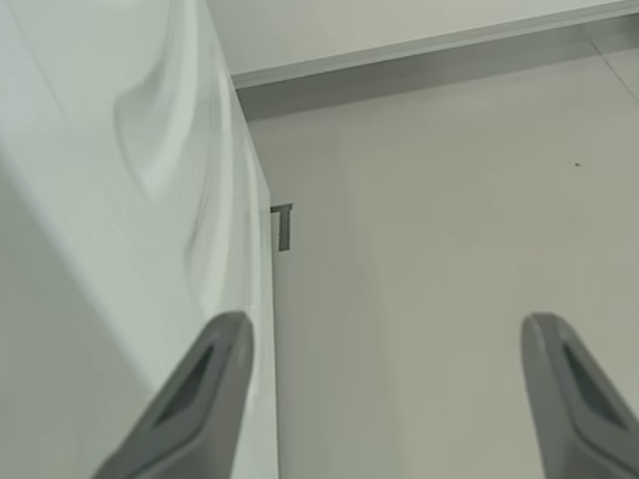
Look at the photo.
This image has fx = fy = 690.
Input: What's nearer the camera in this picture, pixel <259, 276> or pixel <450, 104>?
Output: Pixel <259, 276>
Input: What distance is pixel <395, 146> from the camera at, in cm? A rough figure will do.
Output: 85cm
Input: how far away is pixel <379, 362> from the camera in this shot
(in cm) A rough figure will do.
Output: 59cm
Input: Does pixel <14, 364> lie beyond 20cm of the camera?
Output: Yes
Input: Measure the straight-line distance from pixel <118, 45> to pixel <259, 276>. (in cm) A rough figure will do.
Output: 30cm
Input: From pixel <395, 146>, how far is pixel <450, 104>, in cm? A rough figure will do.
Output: 11cm
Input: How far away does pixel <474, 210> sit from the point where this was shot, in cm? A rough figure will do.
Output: 72cm
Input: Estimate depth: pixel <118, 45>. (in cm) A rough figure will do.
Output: 38cm
